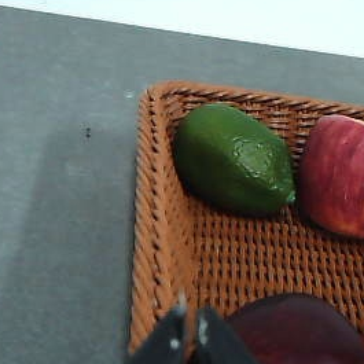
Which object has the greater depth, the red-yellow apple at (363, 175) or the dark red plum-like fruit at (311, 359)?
The red-yellow apple.
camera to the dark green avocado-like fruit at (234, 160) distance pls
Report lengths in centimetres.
Roughly 35.6 cm.
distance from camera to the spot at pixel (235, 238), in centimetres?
Roughly 36.1 cm.
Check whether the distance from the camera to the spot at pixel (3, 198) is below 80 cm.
Yes.
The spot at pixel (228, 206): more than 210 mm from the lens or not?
Yes.
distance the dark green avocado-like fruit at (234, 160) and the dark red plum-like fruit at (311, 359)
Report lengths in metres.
Roughly 0.165 m.
